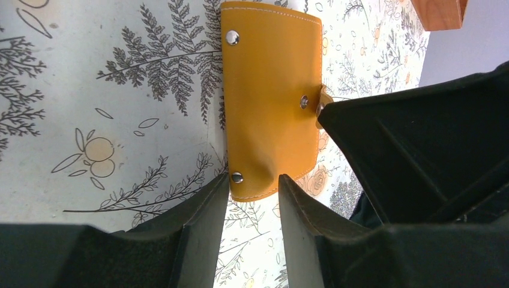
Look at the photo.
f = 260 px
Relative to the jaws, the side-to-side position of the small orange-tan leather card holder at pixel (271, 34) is 1.0 cm to the right.
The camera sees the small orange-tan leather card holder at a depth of 12.9 cm.
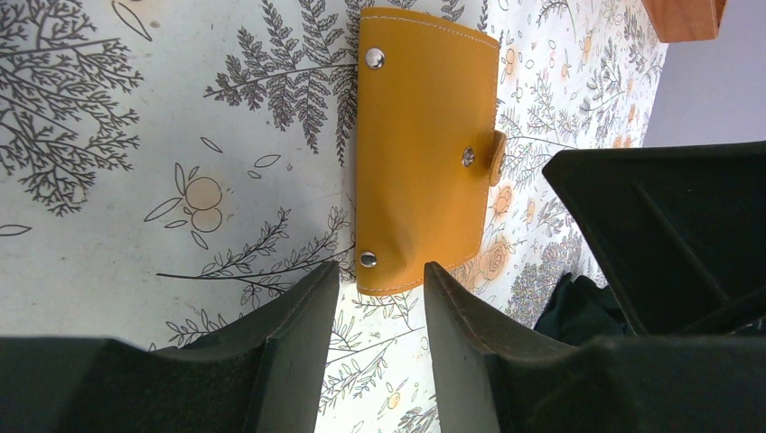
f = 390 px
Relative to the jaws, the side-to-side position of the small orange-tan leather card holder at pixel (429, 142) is 2.0 cm to the right.
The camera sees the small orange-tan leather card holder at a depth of 15.1 cm.
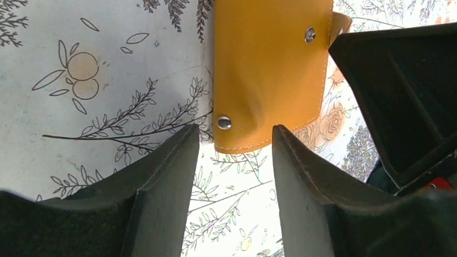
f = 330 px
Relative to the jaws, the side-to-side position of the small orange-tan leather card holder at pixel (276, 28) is 1.9 cm to the right.
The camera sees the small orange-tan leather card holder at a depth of 15.1 cm.
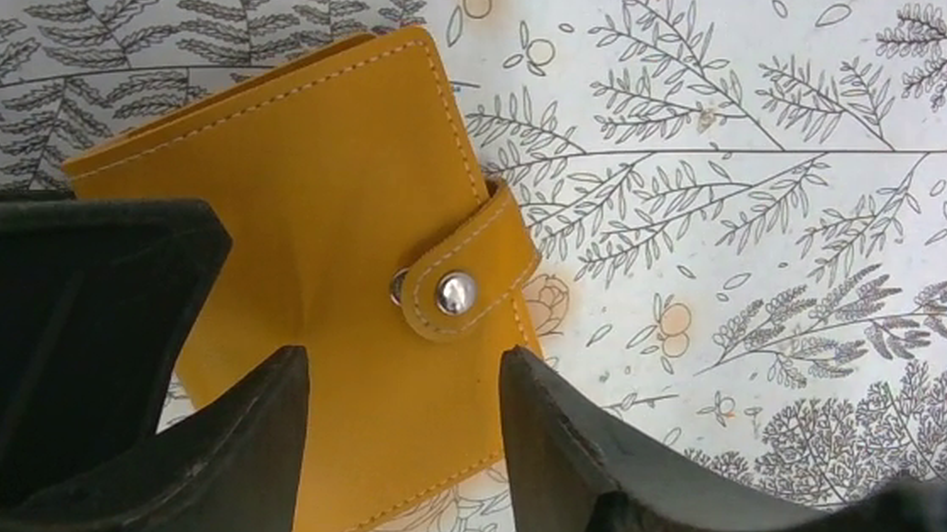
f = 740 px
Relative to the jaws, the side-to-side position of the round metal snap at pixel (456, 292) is 1.2 cm to the right.
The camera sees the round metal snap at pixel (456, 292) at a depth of 15.9 cm.
